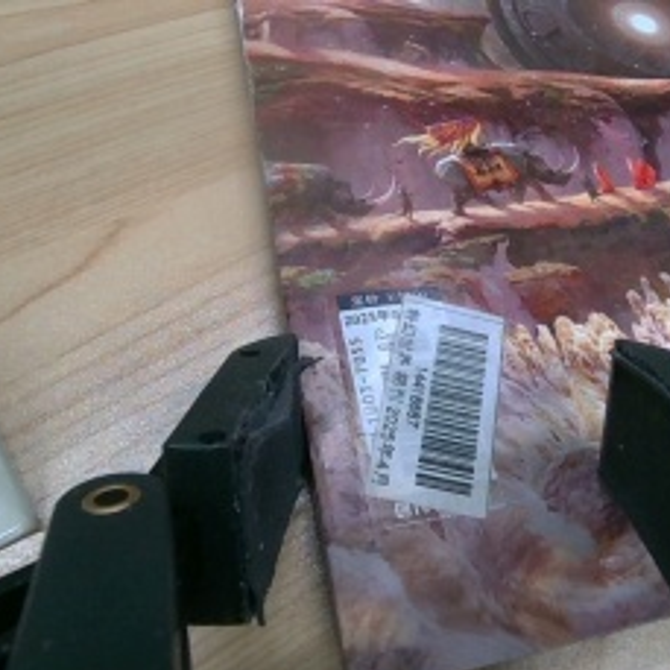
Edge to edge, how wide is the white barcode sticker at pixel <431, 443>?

19mm

